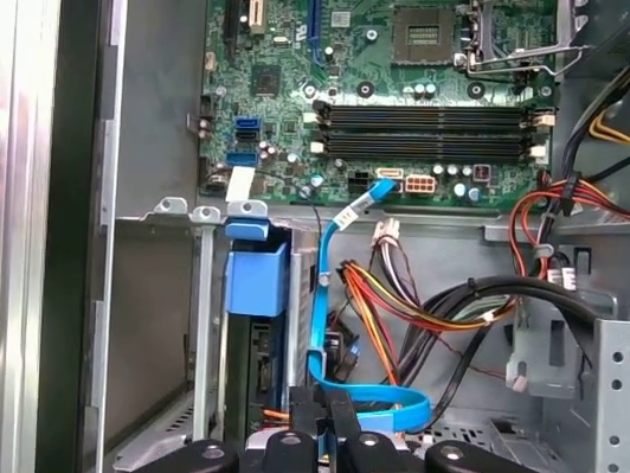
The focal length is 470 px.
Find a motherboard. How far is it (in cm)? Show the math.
Position in the image: (366, 57)
Endpoints: (205, 60), (553, 75)
Size in pixels = sqrt((553 - 205)^2 + (75 - 60)^2) = 348 px
Real size ≈ 23.9 cm
Depth = focal length * real size / size in pixels = 470 * 23.9 / 348 = 32.3 cm
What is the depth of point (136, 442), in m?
0.232
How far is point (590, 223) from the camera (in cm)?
26.1
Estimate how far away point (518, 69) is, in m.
0.297
